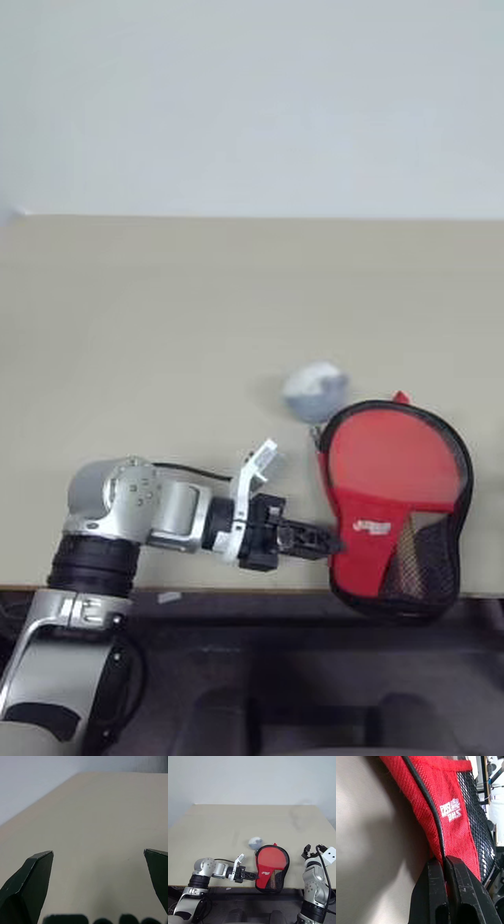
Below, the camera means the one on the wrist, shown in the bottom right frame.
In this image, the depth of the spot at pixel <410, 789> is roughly 8.1 cm.
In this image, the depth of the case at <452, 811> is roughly 14.1 cm.
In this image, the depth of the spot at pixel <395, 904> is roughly 11.4 cm.
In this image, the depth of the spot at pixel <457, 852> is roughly 14.1 cm.
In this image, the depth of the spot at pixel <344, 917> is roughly 8.4 cm.
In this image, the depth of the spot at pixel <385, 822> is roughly 10.7 cm.
